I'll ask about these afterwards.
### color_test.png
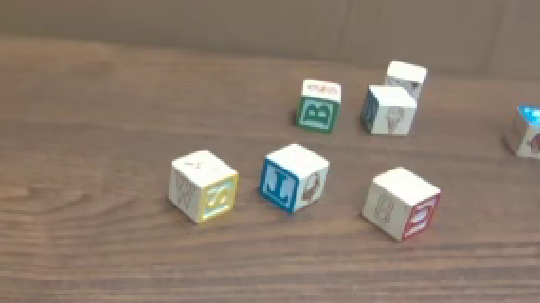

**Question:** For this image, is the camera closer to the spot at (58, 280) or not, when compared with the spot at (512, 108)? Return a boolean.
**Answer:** true

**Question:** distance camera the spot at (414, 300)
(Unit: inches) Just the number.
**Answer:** 14.3

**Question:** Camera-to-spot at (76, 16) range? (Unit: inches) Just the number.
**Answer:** 23.7

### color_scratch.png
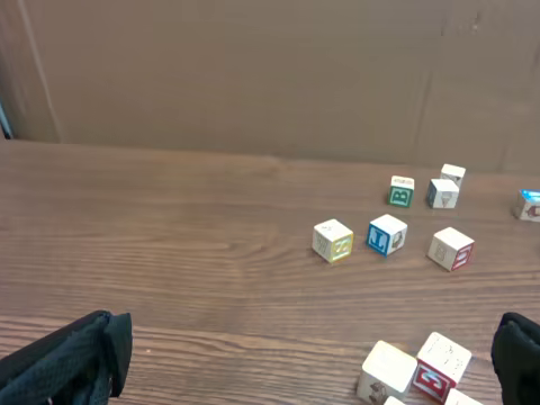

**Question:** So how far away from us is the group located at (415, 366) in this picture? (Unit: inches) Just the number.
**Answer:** 9.3

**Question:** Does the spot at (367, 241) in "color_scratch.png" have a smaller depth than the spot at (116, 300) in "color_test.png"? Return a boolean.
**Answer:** false

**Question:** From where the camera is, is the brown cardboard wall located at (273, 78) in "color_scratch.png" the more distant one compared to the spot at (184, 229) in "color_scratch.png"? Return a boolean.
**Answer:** true

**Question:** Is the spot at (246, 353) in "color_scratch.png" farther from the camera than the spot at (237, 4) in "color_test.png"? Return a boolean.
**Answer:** false

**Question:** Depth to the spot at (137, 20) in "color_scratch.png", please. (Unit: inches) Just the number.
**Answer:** 22.8

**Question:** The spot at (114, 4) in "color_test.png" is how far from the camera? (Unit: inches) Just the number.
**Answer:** 23.5

